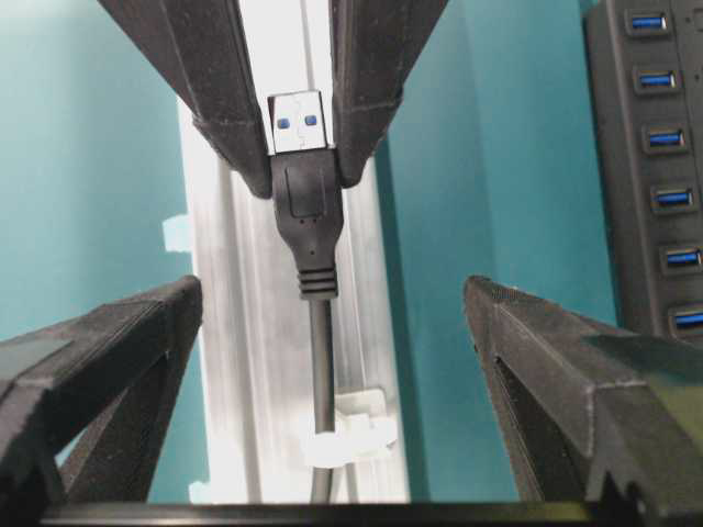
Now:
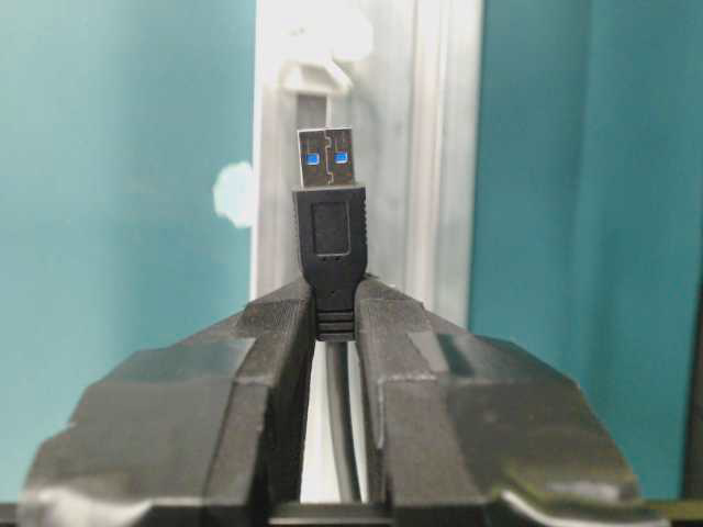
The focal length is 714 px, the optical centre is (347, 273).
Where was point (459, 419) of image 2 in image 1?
on the gripper
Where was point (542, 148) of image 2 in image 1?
out of view
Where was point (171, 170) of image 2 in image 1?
out of view
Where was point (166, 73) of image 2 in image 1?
out of view
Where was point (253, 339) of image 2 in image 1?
on the gripper
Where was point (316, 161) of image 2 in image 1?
moved
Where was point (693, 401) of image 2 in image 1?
[597, 111]
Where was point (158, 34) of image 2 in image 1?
out of view
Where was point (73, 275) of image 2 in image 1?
[38, 49]
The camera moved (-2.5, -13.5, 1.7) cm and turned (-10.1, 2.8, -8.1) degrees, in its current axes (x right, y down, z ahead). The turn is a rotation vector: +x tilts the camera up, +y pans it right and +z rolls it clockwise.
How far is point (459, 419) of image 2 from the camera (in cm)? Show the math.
In image 1: it moves with the camera, so can't triangulate
Estimated depth: about 7.3 cm
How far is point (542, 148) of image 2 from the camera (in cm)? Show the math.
In image 1: out of view, so can't triangulate
Estimated depth: about 22.0 cm
